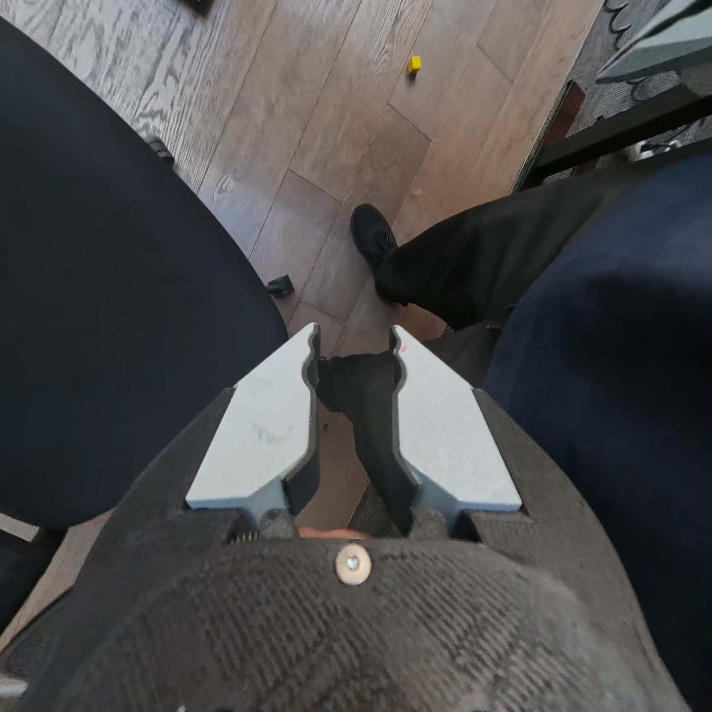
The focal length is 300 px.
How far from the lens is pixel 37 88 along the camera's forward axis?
0.872 feet

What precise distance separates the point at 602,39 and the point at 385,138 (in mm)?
892

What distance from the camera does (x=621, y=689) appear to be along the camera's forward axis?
38 mm

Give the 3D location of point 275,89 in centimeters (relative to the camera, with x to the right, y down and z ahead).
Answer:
(-20.2, -66.9, 75.0)

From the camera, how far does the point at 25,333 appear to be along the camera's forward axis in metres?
0.284

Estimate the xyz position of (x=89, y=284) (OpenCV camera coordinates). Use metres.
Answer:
(-0.269, -0.072, 0.301)

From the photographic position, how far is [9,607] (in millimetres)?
306

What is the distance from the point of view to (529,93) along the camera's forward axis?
0.972 m

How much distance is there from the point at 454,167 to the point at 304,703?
1.155m

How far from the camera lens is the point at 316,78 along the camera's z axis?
773 mm

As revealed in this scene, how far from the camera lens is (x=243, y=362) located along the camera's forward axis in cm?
40.1

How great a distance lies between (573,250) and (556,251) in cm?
8.1

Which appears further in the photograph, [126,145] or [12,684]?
[126,145]

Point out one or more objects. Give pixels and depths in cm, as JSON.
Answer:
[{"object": "wooden floor", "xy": [316, 127], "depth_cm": 79.8}, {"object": "black shoe", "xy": [372, 235], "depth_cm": 84.3}, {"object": "small yellow block", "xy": [415, 63], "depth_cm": 81.4}, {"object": "dark office chair seat", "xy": [115, 289], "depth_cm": 31.3}]

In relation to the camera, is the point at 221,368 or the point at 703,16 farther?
the point at 221,368

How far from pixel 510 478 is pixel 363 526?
124.4cm

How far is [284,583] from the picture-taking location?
0.048 meters

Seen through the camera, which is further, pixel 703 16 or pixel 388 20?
pixel 388 20
